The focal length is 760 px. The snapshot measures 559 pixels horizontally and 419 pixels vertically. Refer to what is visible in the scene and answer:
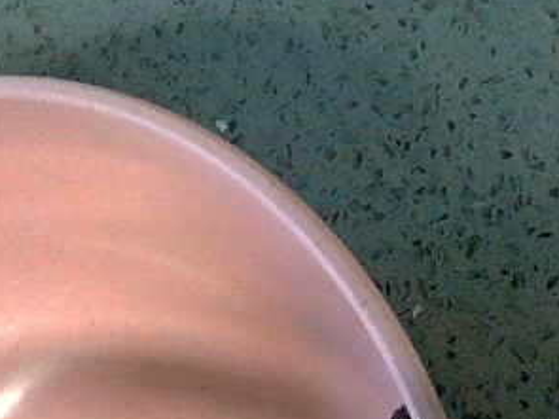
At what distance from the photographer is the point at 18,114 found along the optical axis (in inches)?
3.91

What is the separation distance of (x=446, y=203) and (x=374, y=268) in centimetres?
1.8

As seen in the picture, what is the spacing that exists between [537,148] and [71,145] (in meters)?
0.079

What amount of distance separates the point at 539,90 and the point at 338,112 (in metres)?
0.038

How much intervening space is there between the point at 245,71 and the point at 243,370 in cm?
6.1

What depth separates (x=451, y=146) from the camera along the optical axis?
0.138m

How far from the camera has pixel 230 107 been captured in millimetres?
154

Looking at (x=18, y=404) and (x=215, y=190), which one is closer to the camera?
(x=215, y=190)

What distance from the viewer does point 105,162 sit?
107mm

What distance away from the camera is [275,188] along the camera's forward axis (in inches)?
3.25

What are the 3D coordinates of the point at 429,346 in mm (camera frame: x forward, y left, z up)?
(131, -26, -24)

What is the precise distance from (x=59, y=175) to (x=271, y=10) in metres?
0.063

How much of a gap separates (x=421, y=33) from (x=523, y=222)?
0.042 m

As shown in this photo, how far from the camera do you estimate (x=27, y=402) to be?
5.58 inches

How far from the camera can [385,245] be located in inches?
5.40

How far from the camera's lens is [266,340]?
0.124 metres

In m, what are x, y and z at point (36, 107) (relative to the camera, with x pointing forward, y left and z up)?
(0.097, 0.029, 0.012)

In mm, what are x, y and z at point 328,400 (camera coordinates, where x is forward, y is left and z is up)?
(121, -8, -31)

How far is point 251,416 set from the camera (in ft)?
0.423
